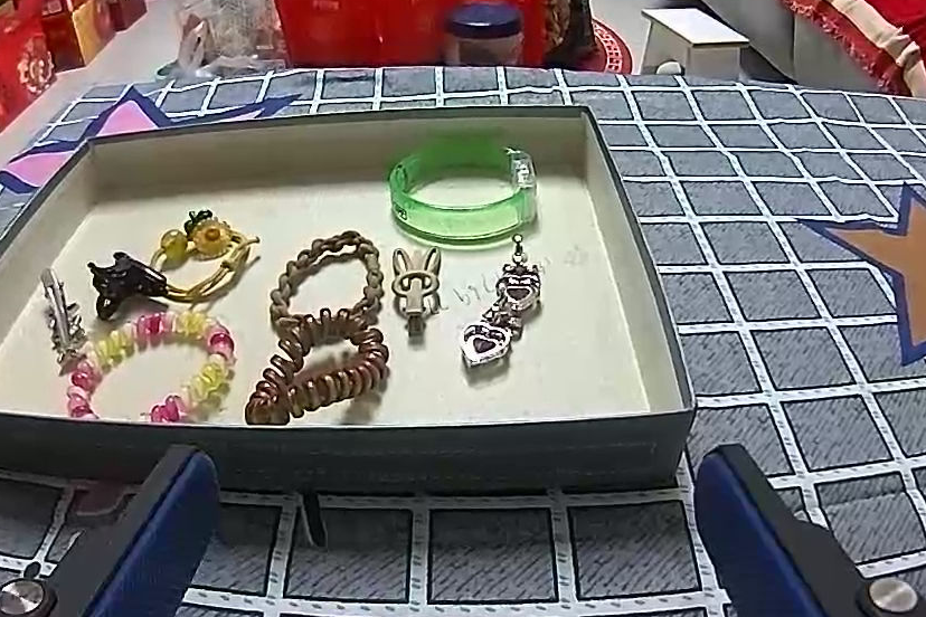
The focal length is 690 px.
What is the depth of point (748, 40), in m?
1.658
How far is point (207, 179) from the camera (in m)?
0.370
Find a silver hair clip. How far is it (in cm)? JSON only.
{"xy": [64, 319], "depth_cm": 27.5}
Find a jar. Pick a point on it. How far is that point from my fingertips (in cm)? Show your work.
Where the fingertips would meet: at (457, 463), depth ≈ 12.9 cm
Jar: at (480, 31), depth ≈ 74.5 cm
Ahead = object depth − fingertip depth = 74.5 − 12.9 = 61.6 cm
Right of the fingertips ≈ 3.1 cm
Down from the fingertips ≈ -30.9 cm
Distance = √(ahead² + right² + down²) = √(61.6² + 3.1² + (-30.9)²) = 69.0 cm
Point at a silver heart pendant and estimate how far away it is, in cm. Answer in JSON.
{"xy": [485, 344], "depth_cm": 25.9}
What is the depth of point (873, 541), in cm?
18.3
